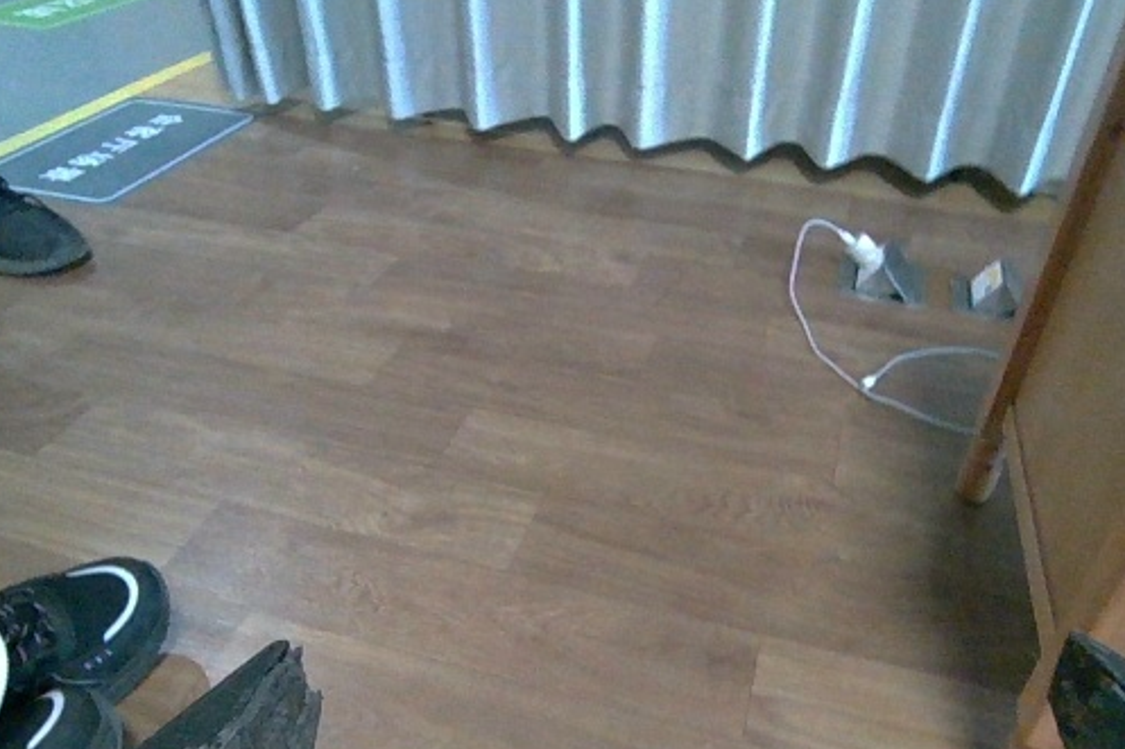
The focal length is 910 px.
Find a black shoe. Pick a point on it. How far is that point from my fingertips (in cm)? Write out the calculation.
Where the fingertips would meet: at (677, 663), depth ≈ 10.2 cm
Black shoe: at (91, 623), depth ≈ 69.4 cm
Ahead = object depth − fingertip depth = 69.4 − 10.2 = 59.2 cm
Right of the fingertips ≈ -39.2 cm
Down from the fingertips ≈ 7.7 cm
Total distance = √(ahead² + right² + down²) = √(59.2² + (-39.2)² + 7.7²) = 71.4 cm
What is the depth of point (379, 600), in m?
0.820
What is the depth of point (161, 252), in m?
1.345
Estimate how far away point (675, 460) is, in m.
0.991
